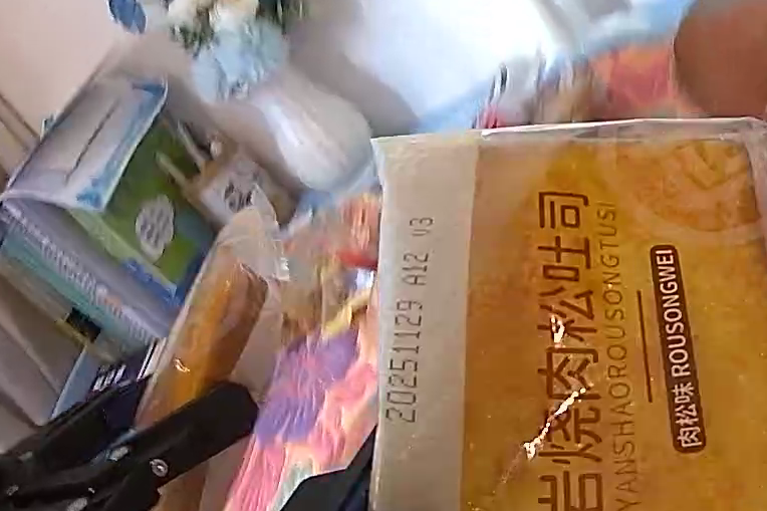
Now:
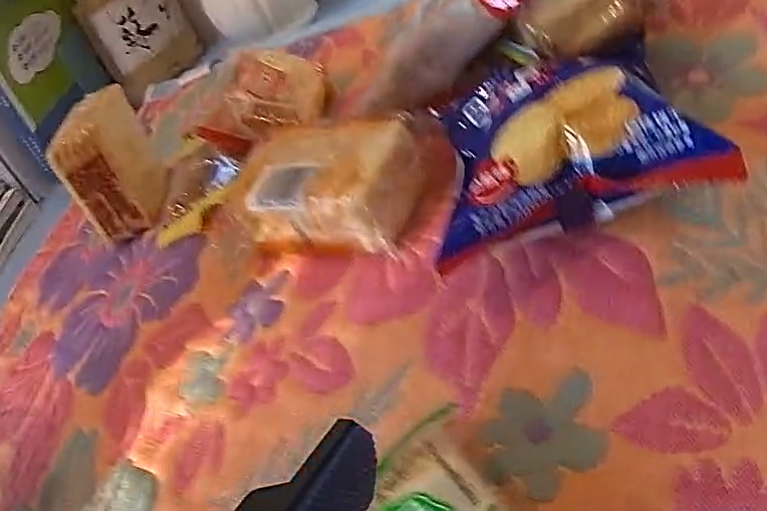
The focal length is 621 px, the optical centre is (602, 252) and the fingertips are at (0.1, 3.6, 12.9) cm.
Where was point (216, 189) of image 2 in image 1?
[358, 292]
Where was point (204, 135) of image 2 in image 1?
[341, 259]
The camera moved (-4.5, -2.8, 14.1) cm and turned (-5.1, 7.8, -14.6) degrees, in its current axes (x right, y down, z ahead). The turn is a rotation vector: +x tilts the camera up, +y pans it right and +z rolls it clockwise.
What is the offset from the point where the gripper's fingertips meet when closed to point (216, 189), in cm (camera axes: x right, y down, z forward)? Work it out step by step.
Match in image 1: (358, 292)
Lens distortion: too large to triangulate
Estimated depth: about 25.5 cm
Right of the camera: about -18.6 cm
Down from the camera: about -3.0 cm
Offset = (right, down, depth) - fingertips = (-18.6, -3.0, 25.5) - (0.1, 3.6, 12.9) = (-18.7, -6.6, 12.6) cm
Would closing now pinch that exact spot? no
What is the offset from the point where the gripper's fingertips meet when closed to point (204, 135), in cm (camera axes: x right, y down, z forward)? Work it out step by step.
Match in image 1: (341, 259)
Lens distortion: too large to triangulate
Estimated depth: about 24.4 cm
Right of the camera: about -18.7 cm
Down from the camera: about -5.5 cm
Offset = (right, down, depth) - fingertips = (-18.7, -5.5, 24.4) - (0.1, 3.6, 12.9) = (-18.8, -9.1, 11.5) cm
Would closing now pinch that exact spot? no
